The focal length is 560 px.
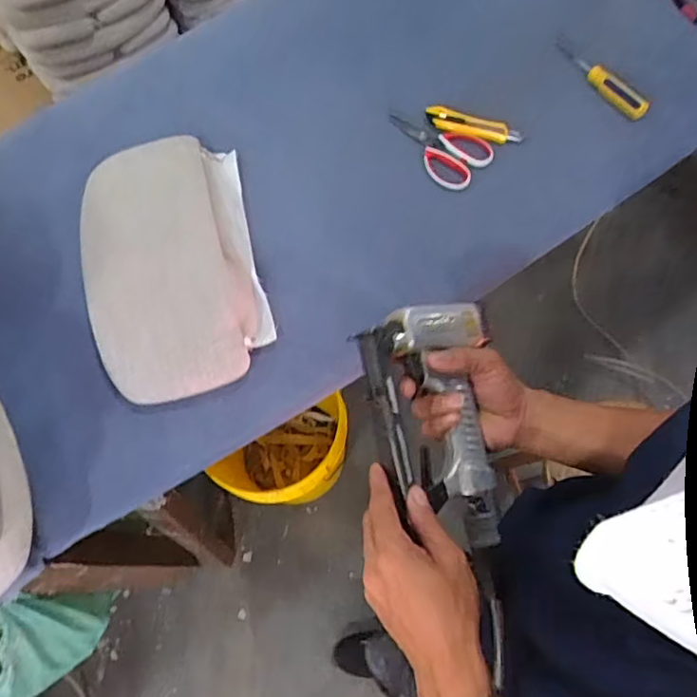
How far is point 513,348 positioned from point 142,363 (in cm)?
119.8

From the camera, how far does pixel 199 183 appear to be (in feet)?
2.94

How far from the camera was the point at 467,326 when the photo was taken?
509mm

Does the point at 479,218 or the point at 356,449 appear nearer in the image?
the point at 479,218

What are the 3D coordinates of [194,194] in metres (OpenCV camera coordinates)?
(-0.243, -0.243, 0.879)

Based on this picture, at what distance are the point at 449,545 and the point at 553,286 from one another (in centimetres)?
133.1

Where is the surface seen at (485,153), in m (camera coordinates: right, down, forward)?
(0.221, -0.315, 0.900)

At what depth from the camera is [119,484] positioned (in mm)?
783

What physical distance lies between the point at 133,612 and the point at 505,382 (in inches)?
51.77

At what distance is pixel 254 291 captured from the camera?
0.83 meters

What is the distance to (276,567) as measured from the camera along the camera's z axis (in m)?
1.43

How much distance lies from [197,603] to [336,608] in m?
0.35

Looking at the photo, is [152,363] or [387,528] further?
[152,363]

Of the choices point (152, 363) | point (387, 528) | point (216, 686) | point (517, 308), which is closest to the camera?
point (387, 528)

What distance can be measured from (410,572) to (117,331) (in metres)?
0.58

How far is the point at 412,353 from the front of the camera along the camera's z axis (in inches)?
19.01

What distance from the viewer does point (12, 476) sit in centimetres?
69.3

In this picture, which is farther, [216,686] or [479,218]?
[216,686]

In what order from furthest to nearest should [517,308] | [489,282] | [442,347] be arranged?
[517,308] → [489,282] → [442,347]

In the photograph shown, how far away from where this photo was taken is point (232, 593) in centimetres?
140.7

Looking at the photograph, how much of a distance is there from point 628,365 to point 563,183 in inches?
26.47

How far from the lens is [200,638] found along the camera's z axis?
54.38 inches

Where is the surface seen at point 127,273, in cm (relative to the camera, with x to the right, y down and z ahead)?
(-32.3, -10.9, 81.6)
